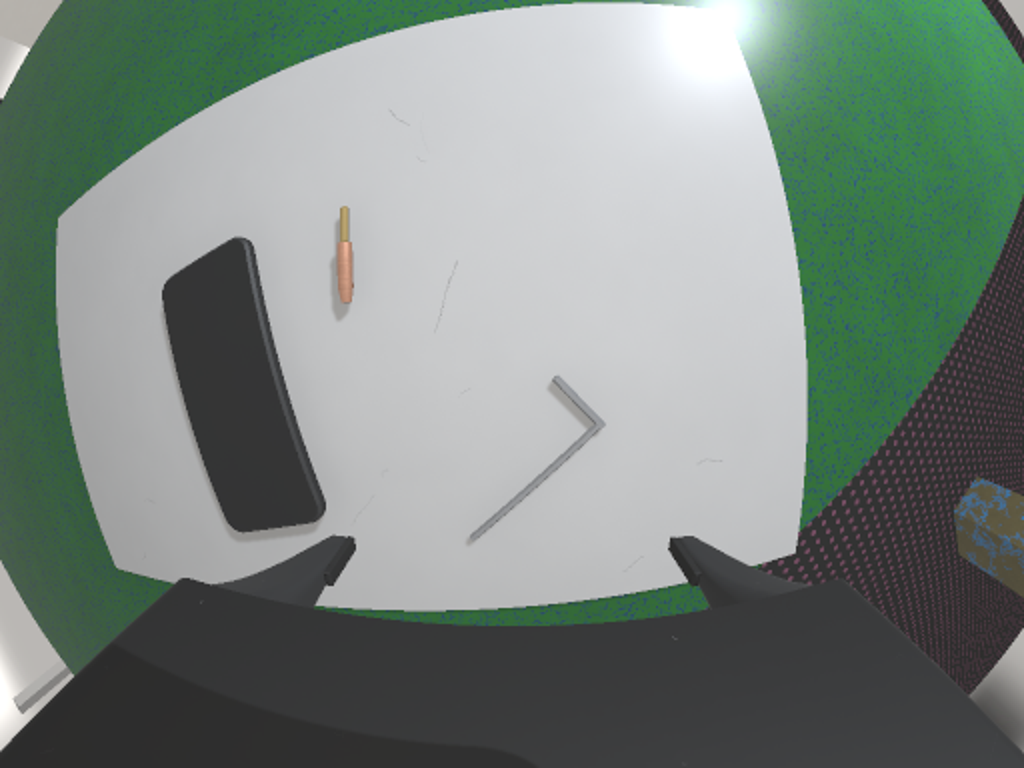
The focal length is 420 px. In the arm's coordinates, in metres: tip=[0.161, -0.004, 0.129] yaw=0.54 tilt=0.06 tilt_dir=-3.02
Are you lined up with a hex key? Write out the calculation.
Hex key: at (557, 463)
Where the gripper would land: (520, 473)
Gap right in the picture: about 0.017 m
Gap up in the picture: about 0.006 m
Picture right, in the arm's axes = (cos(yaw), sin(yaw)) = (cos(0.54), sin(0.54)) = (0.858, 0.514)
Picture up, in the arm's axes = (-sin(yaw), cos(yaw)) = (-0.514, 0.858)
Move = gap right * picture right + gap up * picture up = 0.017 * (0.858, 0.514) + 0.006 * (-0.514, 0.858) = (0.012, 0.014) m
Target = tip + move = (0.161, -0.004) + (0.012, 0.014) = (0.173, 0.010) m
Distance to move = sqrt(0.012^2 + 0.014^2) = 0.018 m
Lined up (within 0.02 m)? 0.018 < 0.02, so yes
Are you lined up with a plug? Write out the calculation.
Plug: at (345, 261)
Where the gripper would land: (520, 473)
Gap right in the picture: about -0.080 m
Gap up in the picture: about 0.098 m
Picture right, in the arm's axes = (cos(yaw), sin(yaw)) = (cos(0.54), sin(0.54)) = (0.858, 0.514)
Picture up, in the arm's axes = (-sin(yaw), cos(yaw)) = (-0.514, 0.858)
Move = gap right * picture right + gap up * picture up = -0.080 * (0.858, 0.514) + 0.098 * (-0.514, 0.858) = (-0.119, 0.043) m
Target = tip + move = (0.161, -0.004) + (-0.119, 0.043) = (0.042, 0.039) m
Distance to move = sqrt((-0.119)^2 + 0.043^2) = 0.127 m
Lined up (within 0.02 m)? 0.127 >= 0.02, so no
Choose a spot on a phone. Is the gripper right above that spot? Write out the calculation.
Phone: at (239, 393)
Where the gripper would land: (520, 473)
Gap right in the picture: about -0.145 m
Gap up in the picture: about 0.036 m
Picture right, in the arm's axes = (cos(yaw), sin(yaw)) = (cos(0.54), sin(0.54)) = (0.858, 0.514)
Picture up, in the arm's axes = (-sin(yaw), cos(yaw)) = (-0.514, 0.858)
Move = gap right * picture right + gap up * picture up = -0.145 * (0.858, 0.514) + 0.036 * (-0.514, 0.858) = (-0.143, -0.044) m
Target = tip + move = (0.161, -0.004) + (-0.143, -0.044) = (0.018, -0.048) m
Distance to move = sqrt((-0.143)^2 + (-0.044)^2) = 0.150 m
Lined up (within 0.02 m)? 0.150 >= 0.02, so no
